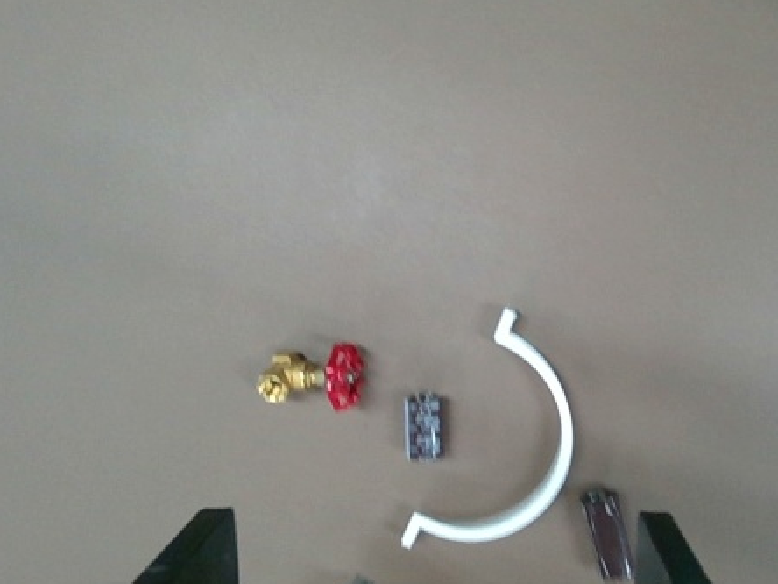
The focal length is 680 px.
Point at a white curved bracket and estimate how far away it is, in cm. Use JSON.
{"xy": [514, 519], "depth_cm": 51.5}
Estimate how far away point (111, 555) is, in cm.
56.3
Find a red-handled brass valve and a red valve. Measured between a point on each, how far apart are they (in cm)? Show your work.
Red-handled brass valve: at (291, 372), depth: about 51.8 cm
Red valve: at (346, 362), depth: about 50.6 cm
Gap in the image plane: about 4.5 cm
Depth gap = 51.8 - 50.6 = 1.2 cm
Straight-line distance = sqrt(gap in the image plane^2 + depth gap^2) = sqrt(4.5^2 + 1.2^2) = 4.7 cm
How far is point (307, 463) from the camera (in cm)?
54.8
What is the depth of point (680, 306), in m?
0.522
